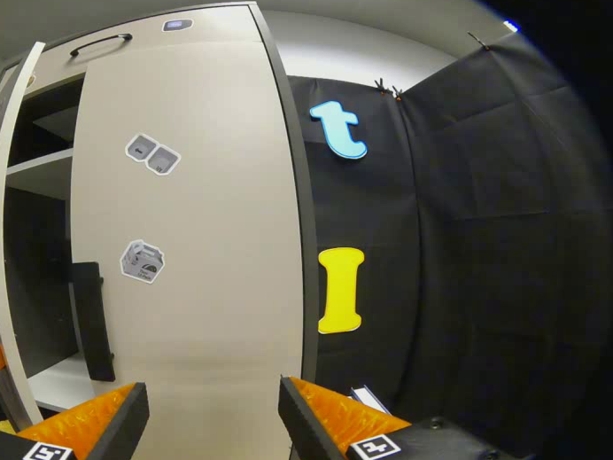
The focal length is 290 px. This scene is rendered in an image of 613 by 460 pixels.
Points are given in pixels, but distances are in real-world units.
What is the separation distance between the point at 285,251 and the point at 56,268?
1.790 feet

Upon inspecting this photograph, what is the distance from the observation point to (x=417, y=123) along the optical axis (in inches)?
39.36

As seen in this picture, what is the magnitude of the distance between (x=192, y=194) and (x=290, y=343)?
20.6 cm

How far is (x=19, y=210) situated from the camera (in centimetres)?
32.8

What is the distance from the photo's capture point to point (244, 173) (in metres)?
0.29

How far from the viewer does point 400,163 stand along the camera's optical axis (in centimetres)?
100.8

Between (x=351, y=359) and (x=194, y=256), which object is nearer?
(x=194, y=256)

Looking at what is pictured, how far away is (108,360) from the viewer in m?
0.20

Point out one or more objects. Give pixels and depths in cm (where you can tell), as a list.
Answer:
- cabinet [135, 29]
- shelf [43, 175]: 31.3 cm

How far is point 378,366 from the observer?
0.92 meters

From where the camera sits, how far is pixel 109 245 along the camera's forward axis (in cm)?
23.9

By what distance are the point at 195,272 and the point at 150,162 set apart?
0.473ft

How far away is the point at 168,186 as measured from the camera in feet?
0.87

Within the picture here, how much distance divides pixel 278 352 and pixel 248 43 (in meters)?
0.45

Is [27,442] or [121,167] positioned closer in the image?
[27,442]

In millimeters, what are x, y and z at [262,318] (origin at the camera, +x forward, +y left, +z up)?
(275, 41, -102)

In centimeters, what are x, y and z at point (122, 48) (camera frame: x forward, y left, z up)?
(28.9, 23.9, 34.0)
